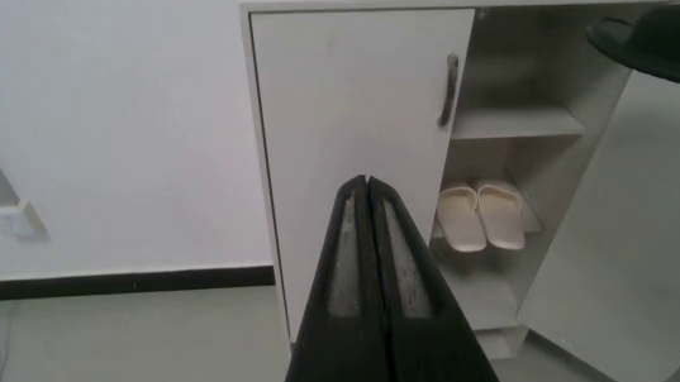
lens-to-white slippers located at x=484, y=216 distance ... 0.75m
lens-to-spot at pixel x=258, y=296 distance ... 1.03m
lens-to-spot at pixel x=138, y=267 distance ... 0.99m
lens-to-spot at pixel x=421, y=120 distance ... 0.51m
lens-to-spot at pixel x=158, y=234 distance ... 0.93m
lens-to-spot at pixel x=307, y=39 distance ... 0.44m
the spot at pixel x=448, y=96 distance from viewpoint ... 0.49m
